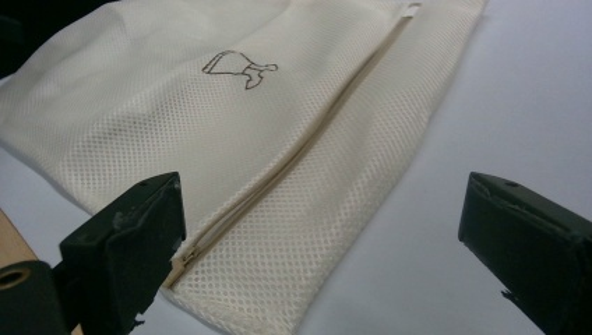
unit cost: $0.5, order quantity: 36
How much distance separates the camera from the bag located at <231, 131> (centimetres)? Roughly is fine. 26
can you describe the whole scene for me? a cream mesh bag with a long zipper lies on a plain white surface, with a small dark outline drawing printed on it. two dark gripper fingers reach in from the left and right sides. the top left corner is dark, and there's a bit of something tan at the lower left edge.
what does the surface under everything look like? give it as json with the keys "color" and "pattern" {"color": "white", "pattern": "plain"}
What depth does the camera see the surface at <14, 180> at (centimetres)? Roughly is fine. 27
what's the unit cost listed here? $0.5 per unit
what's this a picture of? it shows a cream mesh laundry-style bag with a zipper lying on a white surface between two dark gripper fingers.
